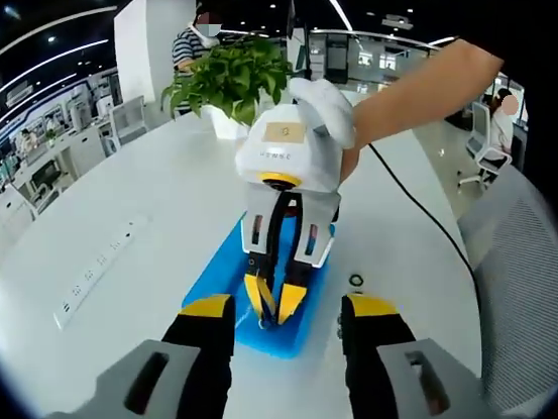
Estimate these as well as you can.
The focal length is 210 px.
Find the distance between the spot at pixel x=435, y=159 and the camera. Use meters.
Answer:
2.11
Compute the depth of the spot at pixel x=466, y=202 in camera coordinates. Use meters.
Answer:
1.42
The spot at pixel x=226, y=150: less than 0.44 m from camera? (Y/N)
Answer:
N
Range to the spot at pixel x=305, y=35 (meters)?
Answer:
1.41
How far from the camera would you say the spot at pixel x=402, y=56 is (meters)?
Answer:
3.75
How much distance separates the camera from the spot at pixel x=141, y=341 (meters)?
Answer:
0.18
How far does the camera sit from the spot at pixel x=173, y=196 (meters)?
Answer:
0.42
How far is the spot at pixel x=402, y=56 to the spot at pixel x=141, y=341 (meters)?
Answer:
6.41
